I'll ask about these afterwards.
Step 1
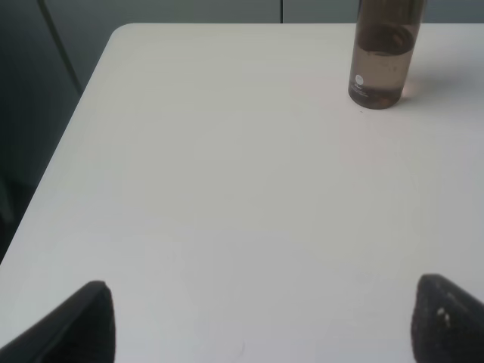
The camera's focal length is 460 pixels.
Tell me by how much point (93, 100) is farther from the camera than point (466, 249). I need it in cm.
16.6

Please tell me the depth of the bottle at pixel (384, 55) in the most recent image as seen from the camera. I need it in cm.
48.1

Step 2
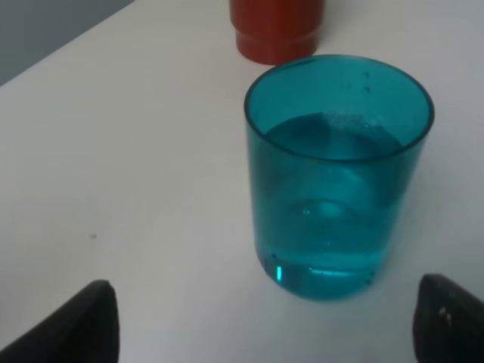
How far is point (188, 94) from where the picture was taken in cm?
37.9

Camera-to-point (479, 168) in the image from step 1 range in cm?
47.8

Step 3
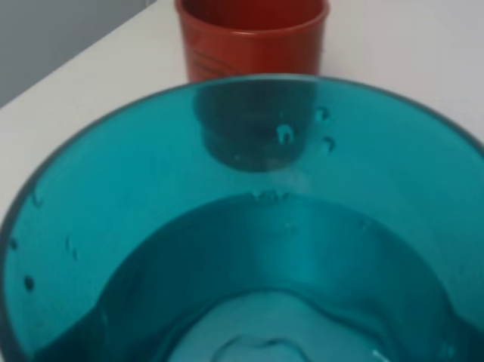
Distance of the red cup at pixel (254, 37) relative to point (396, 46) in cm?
24.1

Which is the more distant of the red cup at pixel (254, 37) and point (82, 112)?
point (82, 112)

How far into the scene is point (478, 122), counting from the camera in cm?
34.1

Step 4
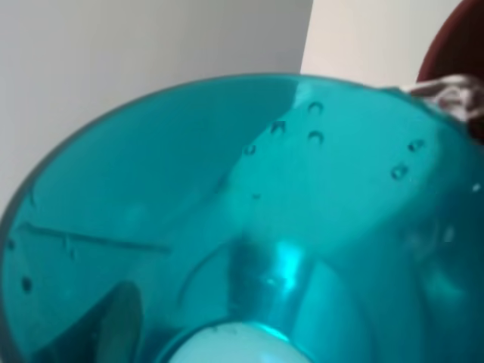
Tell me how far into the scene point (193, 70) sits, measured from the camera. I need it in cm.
41.4

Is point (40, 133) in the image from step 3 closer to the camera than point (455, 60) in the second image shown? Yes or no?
yes

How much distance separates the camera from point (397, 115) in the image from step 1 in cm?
53.4

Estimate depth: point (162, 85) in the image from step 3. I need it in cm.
37.7

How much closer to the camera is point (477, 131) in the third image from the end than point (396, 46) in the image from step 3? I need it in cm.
10.8

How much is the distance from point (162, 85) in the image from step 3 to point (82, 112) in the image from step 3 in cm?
6.9

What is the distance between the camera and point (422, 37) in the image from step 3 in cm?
45.3

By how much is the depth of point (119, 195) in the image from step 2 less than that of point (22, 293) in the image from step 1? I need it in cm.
11.4

